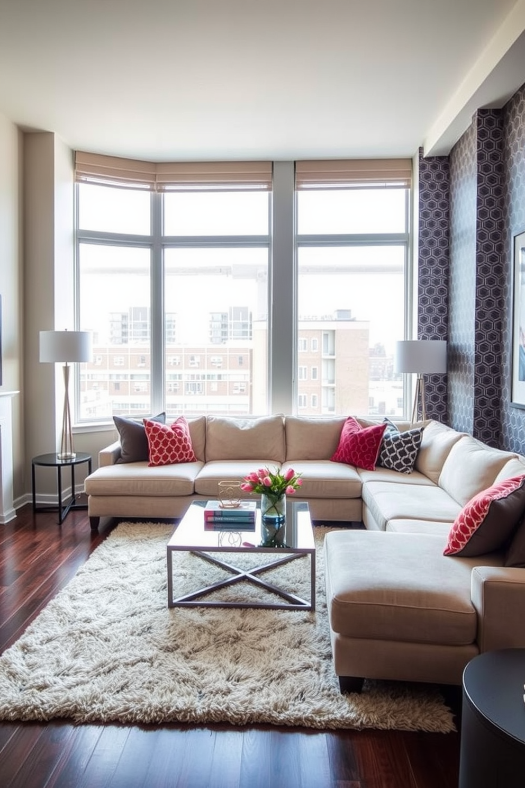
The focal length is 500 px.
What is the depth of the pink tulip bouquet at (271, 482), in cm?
271.5
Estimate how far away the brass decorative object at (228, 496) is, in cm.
322.1
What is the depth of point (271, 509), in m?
2.758
